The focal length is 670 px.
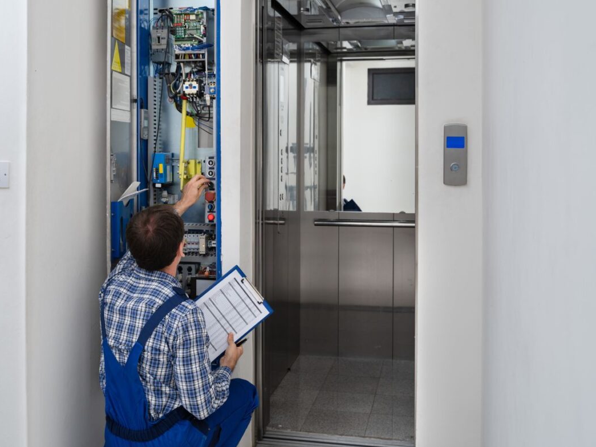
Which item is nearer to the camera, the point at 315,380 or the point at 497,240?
the point at 497,240

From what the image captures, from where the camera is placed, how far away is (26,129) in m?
2.61

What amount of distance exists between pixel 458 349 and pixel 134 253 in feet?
4.83

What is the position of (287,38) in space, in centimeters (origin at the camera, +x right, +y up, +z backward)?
(-7, 123, -449)

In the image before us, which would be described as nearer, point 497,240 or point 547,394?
point 547,394

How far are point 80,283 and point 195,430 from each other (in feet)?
3.07

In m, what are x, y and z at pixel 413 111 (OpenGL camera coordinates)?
(0.90, 0.87, -5.28)

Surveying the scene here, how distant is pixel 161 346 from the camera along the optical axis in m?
2.43

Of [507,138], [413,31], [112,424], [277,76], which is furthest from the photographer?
[413,31]

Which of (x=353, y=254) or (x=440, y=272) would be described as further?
(x=353, y=254)

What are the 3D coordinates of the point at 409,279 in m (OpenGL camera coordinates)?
(0.88, -0.44, -5.33)

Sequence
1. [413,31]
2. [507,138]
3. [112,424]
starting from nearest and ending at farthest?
[507,138] → [112,424] → [413,31]

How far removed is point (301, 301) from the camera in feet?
17.8

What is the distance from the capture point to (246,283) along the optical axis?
2.90 m

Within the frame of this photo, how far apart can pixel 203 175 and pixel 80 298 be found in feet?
2.86

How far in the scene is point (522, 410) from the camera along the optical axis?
5.99 feet

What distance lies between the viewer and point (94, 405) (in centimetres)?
317

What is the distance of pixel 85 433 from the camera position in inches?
122

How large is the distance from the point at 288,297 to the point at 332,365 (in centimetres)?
84

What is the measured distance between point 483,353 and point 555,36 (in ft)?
5.81

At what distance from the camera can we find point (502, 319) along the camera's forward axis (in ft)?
7.41

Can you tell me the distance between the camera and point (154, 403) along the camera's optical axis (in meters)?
2.46

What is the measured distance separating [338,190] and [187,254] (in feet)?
7.02
